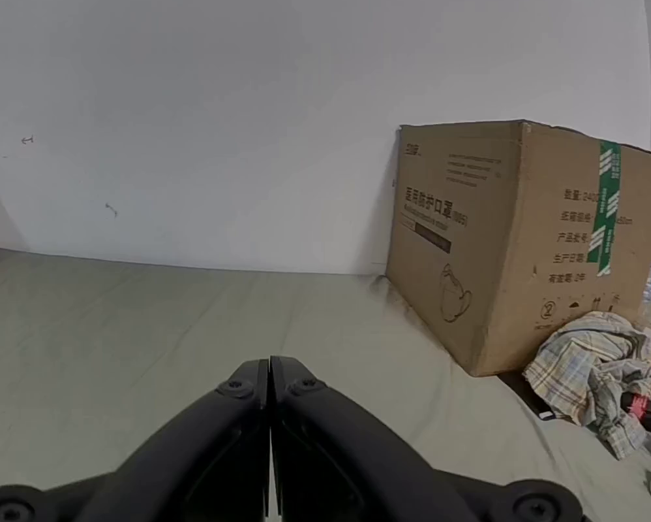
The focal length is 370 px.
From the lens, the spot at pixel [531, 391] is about 0.646 meters away.
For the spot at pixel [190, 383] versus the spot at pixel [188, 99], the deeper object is the spot at pixel [188, 99].
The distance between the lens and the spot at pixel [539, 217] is 0.618 meters.
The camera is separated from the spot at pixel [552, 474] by 0.441 meters.
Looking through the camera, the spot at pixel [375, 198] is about 1.196 meters away.
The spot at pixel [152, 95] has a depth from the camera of 0.968 meters.
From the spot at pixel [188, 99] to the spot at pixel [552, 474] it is 1.238 meters.
